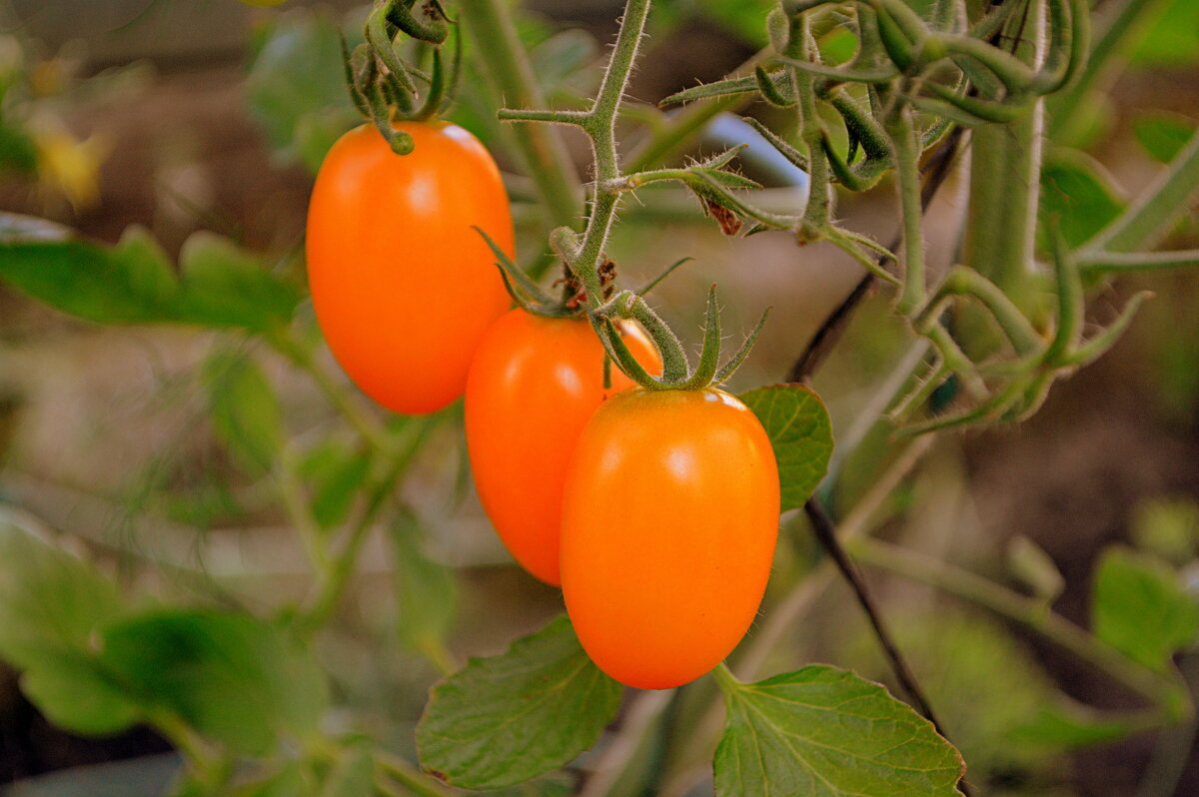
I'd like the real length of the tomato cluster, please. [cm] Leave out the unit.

9.0

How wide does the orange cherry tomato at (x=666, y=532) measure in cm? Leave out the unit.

2.6

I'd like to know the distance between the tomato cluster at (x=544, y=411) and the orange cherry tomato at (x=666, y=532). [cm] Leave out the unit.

3.1

